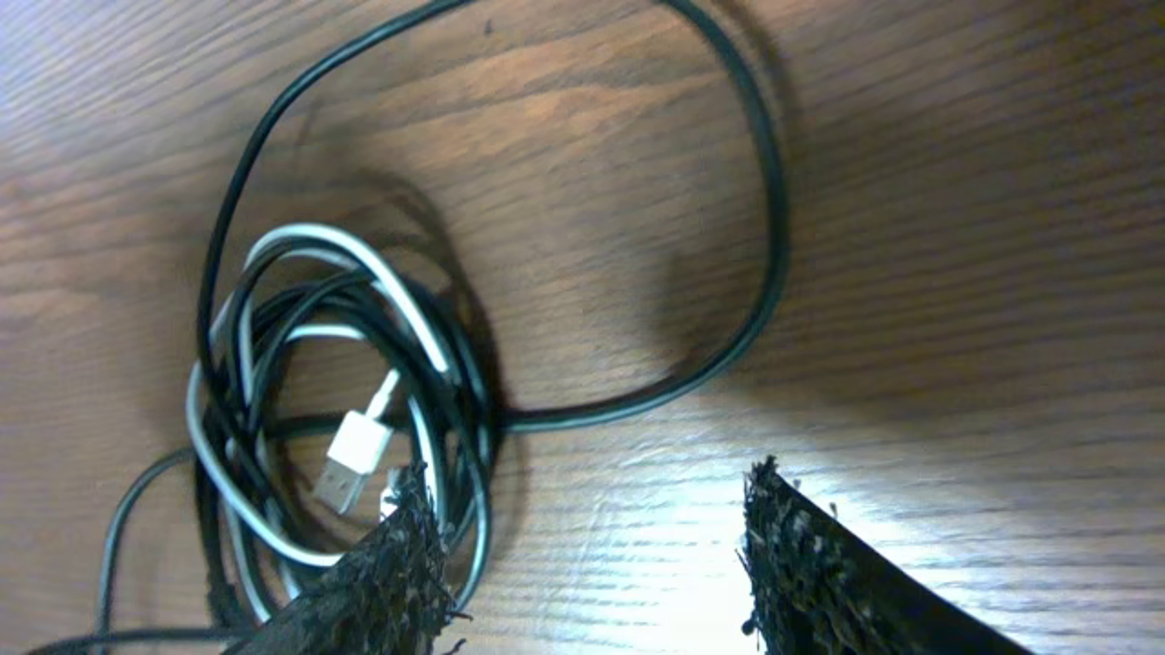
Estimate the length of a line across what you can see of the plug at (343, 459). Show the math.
Physical span ≈ 1.4 cm
Opposite edges: (327, 451), (370, 472)
Span in the image = √((370 − 327)² + (472 − 451)²) = 48 px
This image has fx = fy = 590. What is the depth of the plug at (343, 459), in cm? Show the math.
Depth = focal length × physical span ÷ span in the image = 590 × 1.4 ÷ 48 = 17.2 cm
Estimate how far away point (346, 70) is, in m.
0.204
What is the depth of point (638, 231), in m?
0.156
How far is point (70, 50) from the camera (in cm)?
28.4
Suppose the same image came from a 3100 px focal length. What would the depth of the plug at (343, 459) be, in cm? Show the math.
Depth = focal length × physical span ÷ span in the image = 3100 × 1.4 ÷ 48 = 90.4 cm
